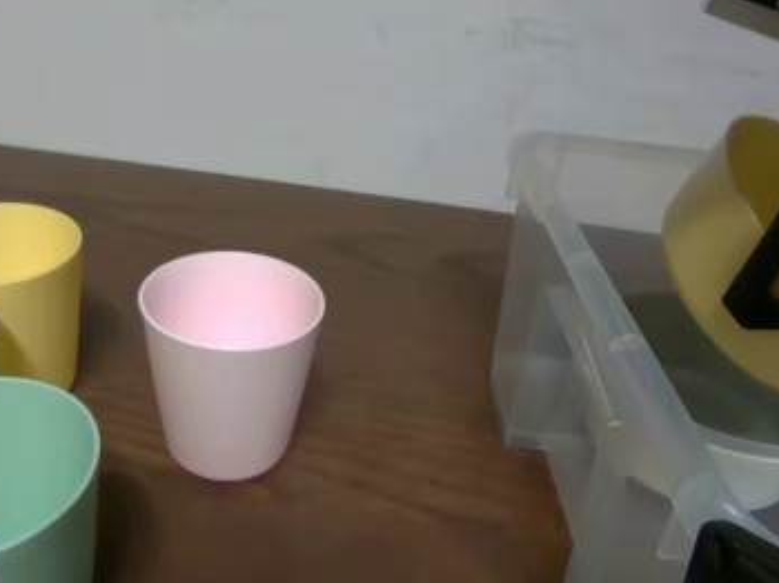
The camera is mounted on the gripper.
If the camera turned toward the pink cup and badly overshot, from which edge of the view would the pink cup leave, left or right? Right.
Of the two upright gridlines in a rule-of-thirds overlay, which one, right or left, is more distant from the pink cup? Right.
